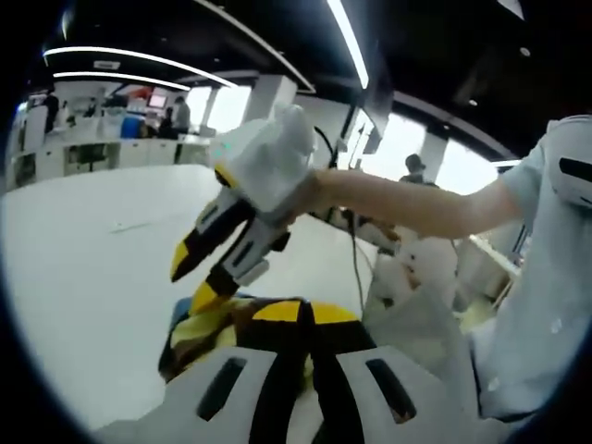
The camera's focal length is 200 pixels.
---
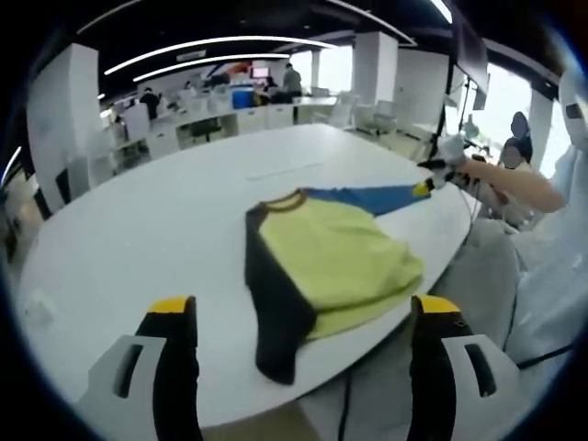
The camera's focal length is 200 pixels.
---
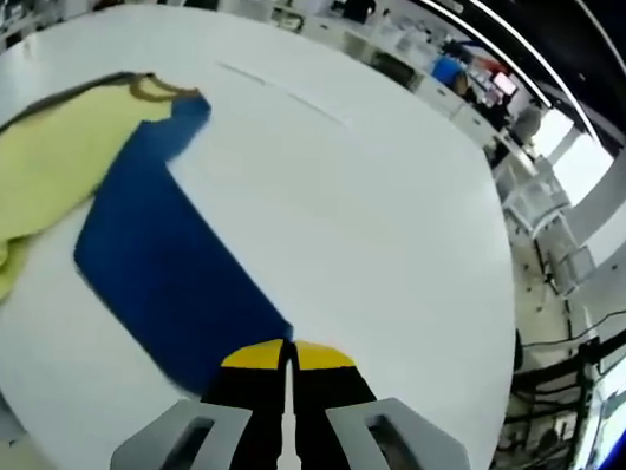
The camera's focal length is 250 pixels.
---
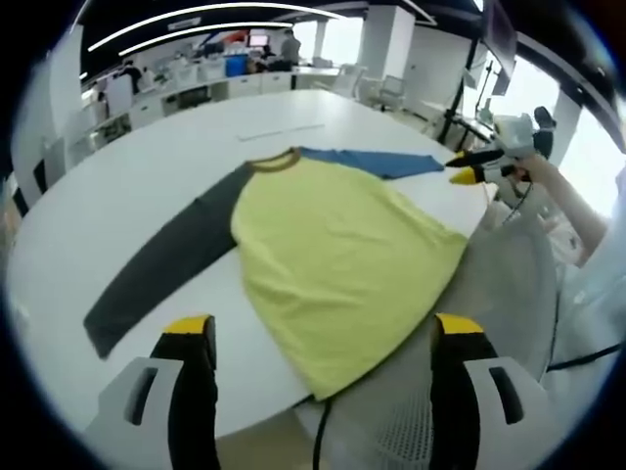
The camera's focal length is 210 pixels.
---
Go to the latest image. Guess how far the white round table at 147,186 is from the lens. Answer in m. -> 0.35
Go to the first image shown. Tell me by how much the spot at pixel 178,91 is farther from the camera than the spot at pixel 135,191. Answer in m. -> 5.35
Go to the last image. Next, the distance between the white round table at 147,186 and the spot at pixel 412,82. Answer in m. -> 5.26
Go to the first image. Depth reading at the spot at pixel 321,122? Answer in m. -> 4.68
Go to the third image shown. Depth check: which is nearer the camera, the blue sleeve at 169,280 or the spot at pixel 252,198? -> blue sleeve at 169,280
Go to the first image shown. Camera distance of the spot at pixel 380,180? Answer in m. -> 0.22
